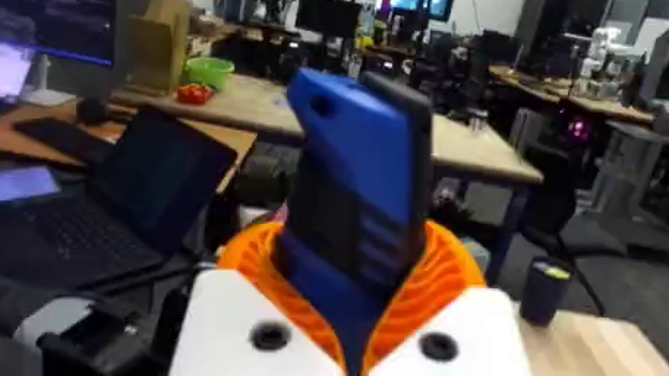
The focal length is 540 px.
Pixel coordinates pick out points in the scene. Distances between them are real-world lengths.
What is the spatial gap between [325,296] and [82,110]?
64.63 inches

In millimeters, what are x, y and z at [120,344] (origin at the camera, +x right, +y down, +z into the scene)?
(-148, 108, 372)

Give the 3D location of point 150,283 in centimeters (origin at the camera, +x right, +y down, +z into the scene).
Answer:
(-28.3, 14.7, 82.7)

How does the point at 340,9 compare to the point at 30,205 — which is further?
the point at 340,9

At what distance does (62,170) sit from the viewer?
1339 millimetres

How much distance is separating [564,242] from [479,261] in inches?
52.30

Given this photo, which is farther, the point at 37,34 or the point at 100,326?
the point at 37,34

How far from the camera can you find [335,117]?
0.522ft

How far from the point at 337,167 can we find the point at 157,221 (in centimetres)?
80.9

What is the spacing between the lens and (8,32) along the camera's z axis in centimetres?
165.9

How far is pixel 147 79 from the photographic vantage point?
206.0cm

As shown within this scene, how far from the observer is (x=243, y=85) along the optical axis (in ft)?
8.160

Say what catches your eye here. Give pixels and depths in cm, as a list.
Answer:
- screwdriver (356, 179): 16.4 cm

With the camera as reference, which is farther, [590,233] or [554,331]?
[590,233]

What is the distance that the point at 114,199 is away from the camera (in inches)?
38.77

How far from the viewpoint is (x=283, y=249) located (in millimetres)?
175

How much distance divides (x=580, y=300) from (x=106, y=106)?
242.7 cm

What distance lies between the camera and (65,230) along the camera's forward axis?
893mm
